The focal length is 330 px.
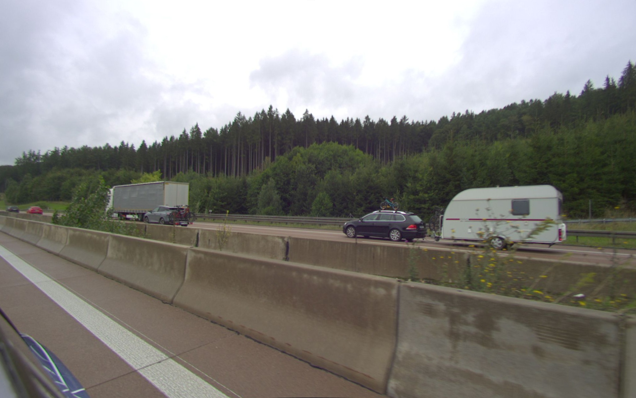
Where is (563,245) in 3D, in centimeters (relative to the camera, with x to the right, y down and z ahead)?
(892, 164, 1175)

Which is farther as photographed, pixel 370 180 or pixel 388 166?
pixel 388 166

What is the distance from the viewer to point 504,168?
131 feet

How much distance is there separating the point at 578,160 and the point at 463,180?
9.35 metres

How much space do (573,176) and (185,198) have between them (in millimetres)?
34503

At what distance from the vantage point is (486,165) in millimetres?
41383

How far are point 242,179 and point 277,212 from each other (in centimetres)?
2421

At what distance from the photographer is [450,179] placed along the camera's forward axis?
118 feet

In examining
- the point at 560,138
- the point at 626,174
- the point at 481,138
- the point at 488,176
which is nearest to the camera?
the point at 626,174

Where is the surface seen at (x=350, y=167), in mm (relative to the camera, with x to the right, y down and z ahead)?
(7179, -5541, 62641)

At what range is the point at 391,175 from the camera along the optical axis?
159 feet

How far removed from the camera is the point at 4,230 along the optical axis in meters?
17.9

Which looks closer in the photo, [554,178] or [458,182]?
[554,178]

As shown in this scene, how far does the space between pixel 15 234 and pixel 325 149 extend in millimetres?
54356

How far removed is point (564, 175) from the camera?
96.0 ft

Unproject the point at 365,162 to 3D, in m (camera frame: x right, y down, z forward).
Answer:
(10.23, -6.72, 64.42)

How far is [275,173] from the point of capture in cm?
6117

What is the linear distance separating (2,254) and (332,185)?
37.8 m

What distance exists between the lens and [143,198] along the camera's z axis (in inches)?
1368

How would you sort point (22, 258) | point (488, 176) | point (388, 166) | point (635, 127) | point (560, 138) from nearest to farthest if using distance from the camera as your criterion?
point (22, 258) < point (635, 127) < point (560, 138) < point (488, 176) < point (388, 166)

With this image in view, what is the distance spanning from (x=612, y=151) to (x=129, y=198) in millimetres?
49076

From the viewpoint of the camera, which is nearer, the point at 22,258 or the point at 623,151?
the point at 22,258

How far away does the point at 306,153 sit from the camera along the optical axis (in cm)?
6657
